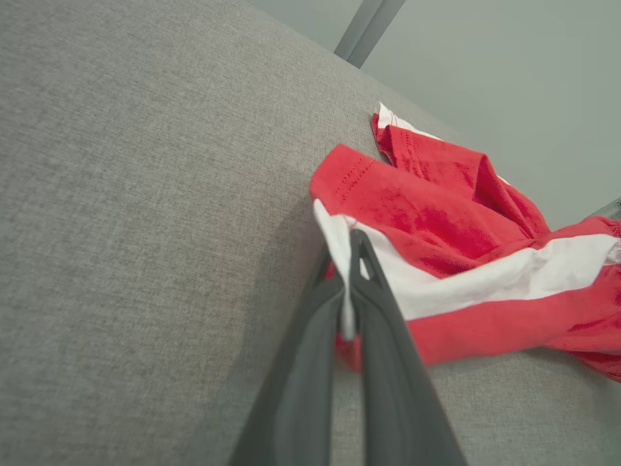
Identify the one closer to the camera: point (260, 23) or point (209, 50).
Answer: Point (209, 50).
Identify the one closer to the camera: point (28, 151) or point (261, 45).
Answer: Point (28, 151).
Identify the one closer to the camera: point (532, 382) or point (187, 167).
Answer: Point (187, 167).
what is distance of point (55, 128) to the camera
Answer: 12.9 centimetres.
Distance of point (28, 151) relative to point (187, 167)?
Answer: 5.6 centimetres.
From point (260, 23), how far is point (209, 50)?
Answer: 9.9 centimetres.
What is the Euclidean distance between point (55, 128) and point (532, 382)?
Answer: 28.2 centimetres.
